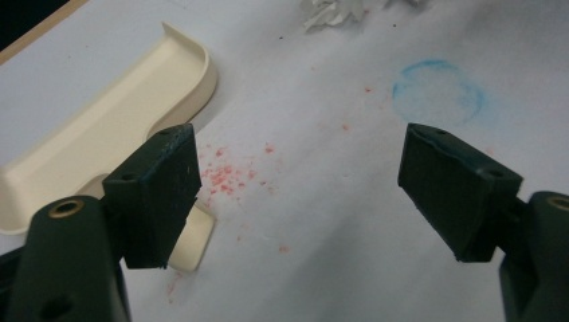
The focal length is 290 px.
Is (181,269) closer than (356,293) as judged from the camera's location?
No

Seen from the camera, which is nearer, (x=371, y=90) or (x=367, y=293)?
(x=367, y=293)

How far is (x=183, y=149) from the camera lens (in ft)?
0.328

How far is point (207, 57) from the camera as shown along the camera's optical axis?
197 millimetres

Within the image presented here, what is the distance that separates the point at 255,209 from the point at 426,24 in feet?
0.521

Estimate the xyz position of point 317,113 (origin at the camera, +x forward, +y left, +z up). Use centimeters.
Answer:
(17.6, -2.0, 2.9)

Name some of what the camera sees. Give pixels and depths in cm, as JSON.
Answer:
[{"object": "dustpan handle", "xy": [191, 238], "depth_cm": 15.7}]

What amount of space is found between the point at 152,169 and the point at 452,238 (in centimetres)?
8.3

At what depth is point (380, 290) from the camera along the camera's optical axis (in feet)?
0.405

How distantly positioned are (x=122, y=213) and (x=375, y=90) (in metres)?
0.147

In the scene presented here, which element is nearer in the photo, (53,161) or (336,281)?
(336,281)

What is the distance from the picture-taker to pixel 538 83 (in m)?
0.148

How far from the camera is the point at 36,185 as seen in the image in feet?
0.692

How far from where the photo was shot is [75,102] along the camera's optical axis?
25.0 cm

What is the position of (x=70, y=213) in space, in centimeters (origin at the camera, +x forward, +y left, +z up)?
(7.1, 5.2, -1.3)

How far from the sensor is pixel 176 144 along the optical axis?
9.6 cm

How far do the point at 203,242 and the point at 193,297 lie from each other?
0.088 feet

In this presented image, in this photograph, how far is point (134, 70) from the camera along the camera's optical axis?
0.805ft
